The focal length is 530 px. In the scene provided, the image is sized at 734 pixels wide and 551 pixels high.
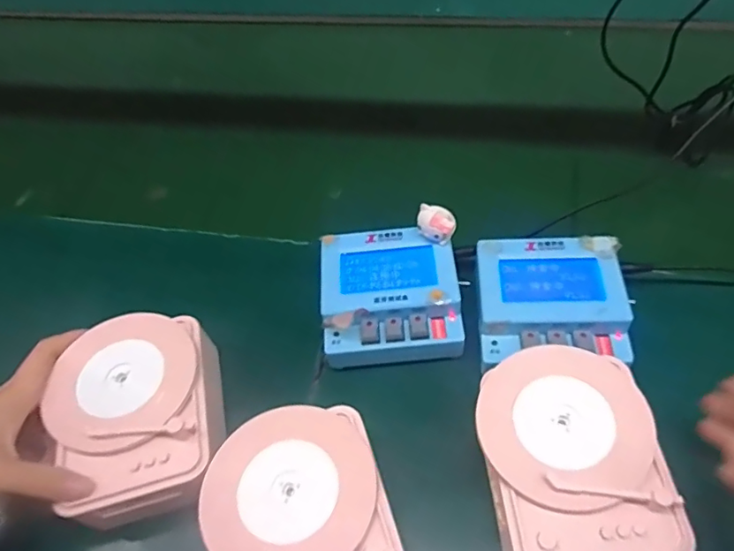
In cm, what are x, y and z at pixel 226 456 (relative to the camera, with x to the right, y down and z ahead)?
(-8.5, 11.0, 32.2)

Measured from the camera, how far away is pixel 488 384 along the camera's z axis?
13.08 inches

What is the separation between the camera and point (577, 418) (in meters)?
0.312

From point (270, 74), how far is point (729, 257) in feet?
2.232

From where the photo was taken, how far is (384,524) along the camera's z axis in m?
0.293

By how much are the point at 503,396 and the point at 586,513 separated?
0.078 metres

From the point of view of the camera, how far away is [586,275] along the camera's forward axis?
1.243 feet

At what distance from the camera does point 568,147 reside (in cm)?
59.9

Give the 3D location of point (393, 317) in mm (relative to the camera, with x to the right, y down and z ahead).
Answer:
(20, 31, 385)

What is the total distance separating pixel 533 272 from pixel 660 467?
0.505 feet

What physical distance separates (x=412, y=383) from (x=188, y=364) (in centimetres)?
16.0

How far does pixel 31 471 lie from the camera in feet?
1.023

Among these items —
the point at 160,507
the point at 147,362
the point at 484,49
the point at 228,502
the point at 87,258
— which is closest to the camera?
the point at 228,502

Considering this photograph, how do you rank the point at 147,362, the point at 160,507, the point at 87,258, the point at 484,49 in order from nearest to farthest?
the point at 160,507 → the point at 147,362 → the point at 87,258 → the point at 484,49

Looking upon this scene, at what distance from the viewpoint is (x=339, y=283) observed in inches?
15.65

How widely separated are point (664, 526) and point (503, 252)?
0.665 ft

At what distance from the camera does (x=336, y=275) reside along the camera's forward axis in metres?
0.403

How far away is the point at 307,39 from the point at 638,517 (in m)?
0.776

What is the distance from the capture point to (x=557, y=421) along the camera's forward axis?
0.313 metres

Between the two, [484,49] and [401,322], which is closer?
[401,322]

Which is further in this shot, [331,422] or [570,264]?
[570,264]

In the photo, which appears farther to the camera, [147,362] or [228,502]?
[147,362]

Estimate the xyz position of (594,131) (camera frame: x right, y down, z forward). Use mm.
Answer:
(249, -158, 581)
